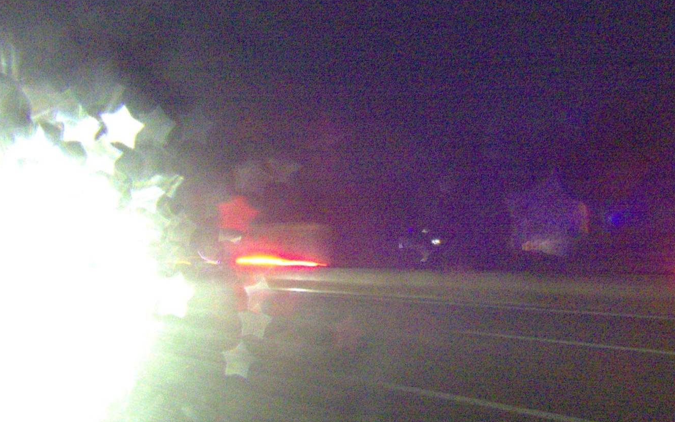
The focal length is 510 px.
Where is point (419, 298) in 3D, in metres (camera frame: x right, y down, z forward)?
(2.25, 2.39, 14.56)

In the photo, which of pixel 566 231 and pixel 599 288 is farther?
pixel 566 231

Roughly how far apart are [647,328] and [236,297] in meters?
10.0

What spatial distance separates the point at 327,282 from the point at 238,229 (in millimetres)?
26852

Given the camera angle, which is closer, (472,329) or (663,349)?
(663,349)

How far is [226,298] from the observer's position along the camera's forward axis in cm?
1467

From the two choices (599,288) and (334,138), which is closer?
(334,138)

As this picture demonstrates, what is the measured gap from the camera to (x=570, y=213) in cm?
3868

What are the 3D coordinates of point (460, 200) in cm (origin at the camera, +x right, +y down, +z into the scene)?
(966, -73, 4219)

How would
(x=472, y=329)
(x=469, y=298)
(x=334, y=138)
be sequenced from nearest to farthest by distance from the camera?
(x=334, y=138) < (x=472, y=329) < (x=469, y=298)

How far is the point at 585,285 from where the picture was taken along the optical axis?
1241 cm

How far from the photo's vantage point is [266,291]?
17.2 m

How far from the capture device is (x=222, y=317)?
1071 cm

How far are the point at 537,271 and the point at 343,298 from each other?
4947 millimetres

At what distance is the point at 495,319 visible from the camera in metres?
10.3

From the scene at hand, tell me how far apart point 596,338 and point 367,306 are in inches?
213

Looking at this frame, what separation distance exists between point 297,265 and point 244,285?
3.14 m

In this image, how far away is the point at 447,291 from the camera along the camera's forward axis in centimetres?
1412

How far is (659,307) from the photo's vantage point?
37.7ft

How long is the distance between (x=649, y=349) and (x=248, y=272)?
13328 mm

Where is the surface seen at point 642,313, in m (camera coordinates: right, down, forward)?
(6.17, 2.06, 11.13)

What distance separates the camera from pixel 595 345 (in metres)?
7.72

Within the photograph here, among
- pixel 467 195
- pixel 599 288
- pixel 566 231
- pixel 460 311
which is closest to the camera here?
pixel 460 311
